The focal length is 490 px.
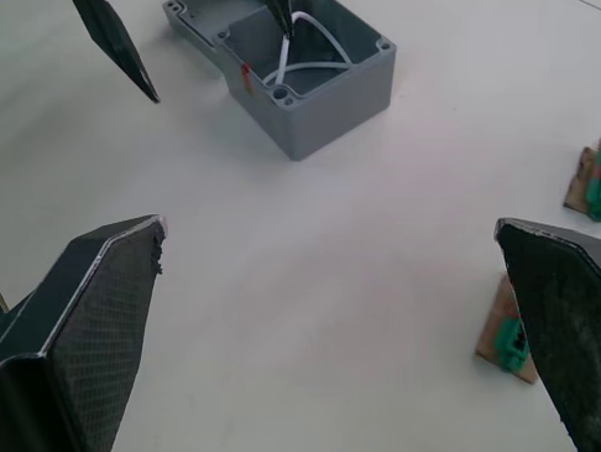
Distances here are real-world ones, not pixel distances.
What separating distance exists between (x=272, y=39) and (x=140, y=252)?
23.3 cm

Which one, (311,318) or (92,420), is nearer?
(92,420)

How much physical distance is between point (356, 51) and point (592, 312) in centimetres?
22.8

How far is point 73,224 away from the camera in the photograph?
26.9 centimetres

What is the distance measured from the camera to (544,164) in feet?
0.812

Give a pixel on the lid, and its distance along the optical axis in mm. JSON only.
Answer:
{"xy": [197, 15], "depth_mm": 341}

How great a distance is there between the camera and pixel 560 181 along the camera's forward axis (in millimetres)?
241

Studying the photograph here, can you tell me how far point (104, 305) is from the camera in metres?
0.073

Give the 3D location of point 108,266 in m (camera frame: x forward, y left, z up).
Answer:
(0.073, 0.029, -0.006)

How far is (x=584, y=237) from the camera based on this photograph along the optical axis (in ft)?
0.264

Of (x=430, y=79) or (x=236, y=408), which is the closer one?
(x=236, y=408)

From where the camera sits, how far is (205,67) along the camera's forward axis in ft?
1.050

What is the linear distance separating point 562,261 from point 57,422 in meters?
0.079

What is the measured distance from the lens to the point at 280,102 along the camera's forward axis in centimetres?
23.9

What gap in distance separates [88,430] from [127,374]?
0.017m

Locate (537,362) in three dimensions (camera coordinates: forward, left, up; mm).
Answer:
(89, -43, -25)

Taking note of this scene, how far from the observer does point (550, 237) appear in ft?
0.275

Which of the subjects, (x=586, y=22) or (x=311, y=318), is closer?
(x=311, y=318)
